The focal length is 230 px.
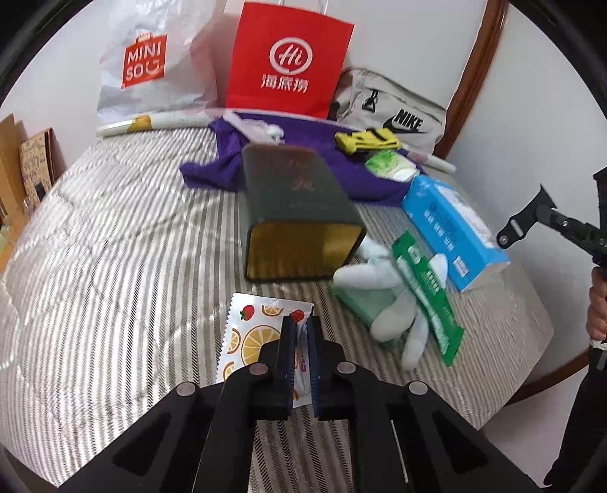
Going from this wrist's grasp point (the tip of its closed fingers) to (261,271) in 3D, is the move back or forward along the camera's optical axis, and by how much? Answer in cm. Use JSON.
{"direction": "forward", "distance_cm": 3.5}

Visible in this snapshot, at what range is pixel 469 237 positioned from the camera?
206 millimetres

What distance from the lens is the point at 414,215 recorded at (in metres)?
0.289

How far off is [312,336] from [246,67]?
48.6 centimetres

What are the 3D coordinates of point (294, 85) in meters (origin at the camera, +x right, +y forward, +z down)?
(-0.010, 0.380, -0.364)

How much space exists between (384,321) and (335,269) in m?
0.056

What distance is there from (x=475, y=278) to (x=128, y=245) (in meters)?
0.349

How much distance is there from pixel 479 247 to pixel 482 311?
8.8 cm

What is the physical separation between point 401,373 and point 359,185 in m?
0.213

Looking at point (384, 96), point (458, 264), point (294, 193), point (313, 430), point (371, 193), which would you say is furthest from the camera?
point (384, 96)

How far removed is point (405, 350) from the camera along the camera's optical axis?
0.520 feet

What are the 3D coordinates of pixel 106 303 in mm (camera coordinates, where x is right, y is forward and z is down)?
(-145, 128, 31)

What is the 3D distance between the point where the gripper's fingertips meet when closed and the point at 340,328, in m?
0.051

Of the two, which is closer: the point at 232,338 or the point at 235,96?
the point at 232,338

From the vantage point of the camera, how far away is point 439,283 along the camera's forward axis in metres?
0.199

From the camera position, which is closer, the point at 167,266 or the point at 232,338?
the point at 232,338

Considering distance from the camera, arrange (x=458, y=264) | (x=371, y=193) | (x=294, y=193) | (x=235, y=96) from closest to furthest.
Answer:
(x=294, y=193) → (x=458, y=264) → (x=371, y=193) → (x=235, y=96)

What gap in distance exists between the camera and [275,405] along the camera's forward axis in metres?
0.065

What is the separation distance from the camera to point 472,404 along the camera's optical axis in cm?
14.1

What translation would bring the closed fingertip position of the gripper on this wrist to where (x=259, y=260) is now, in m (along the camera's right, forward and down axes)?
(-0.027, 0.024, -0.036)

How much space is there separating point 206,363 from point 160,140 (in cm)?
35.8

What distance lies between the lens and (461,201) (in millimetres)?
261

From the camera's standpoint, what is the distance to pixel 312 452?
10.6cm

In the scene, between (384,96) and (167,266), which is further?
(384,96)

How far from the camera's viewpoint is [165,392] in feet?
0.353

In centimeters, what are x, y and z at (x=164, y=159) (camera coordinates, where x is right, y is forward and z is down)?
(-18.9, 26.1, -14.3)

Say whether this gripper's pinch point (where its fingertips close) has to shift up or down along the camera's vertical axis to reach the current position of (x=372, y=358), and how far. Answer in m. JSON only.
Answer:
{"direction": "down", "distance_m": 0.037}
